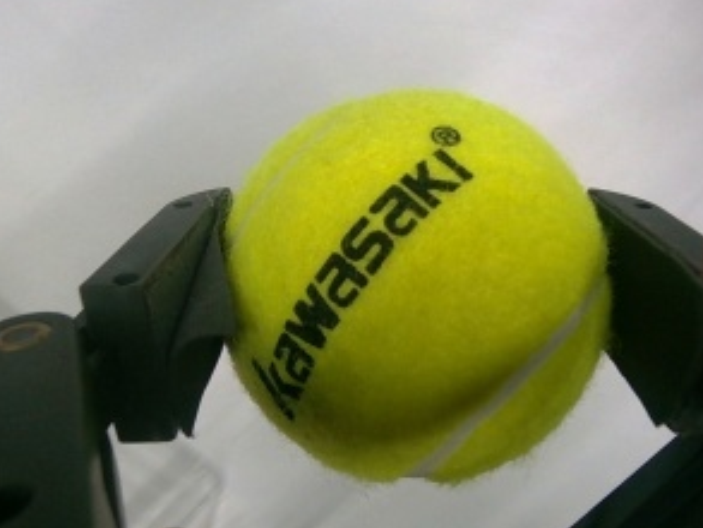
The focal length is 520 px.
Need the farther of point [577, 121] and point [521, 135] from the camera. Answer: point [577, 121]
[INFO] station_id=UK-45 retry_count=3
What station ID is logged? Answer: The station ID is UK-45.
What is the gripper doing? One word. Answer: Grasping
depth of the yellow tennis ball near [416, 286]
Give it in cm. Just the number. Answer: 7.2
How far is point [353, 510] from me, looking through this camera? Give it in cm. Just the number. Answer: 22.5
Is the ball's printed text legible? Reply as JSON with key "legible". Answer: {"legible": true}
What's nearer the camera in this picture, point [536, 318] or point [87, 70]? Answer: point [536, 318]
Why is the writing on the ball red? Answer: It isn't; the writing is black.
